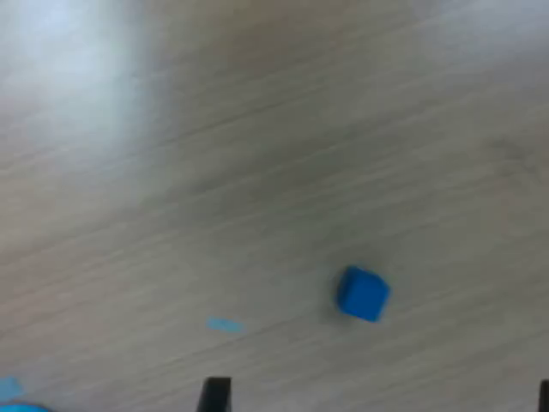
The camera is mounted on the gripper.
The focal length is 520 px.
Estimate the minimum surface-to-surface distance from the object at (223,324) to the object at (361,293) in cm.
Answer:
6.8 centimetres.
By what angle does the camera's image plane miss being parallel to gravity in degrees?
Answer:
78°.
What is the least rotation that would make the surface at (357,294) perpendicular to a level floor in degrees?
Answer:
90°.
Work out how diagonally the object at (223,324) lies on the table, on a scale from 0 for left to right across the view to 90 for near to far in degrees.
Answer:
15°.
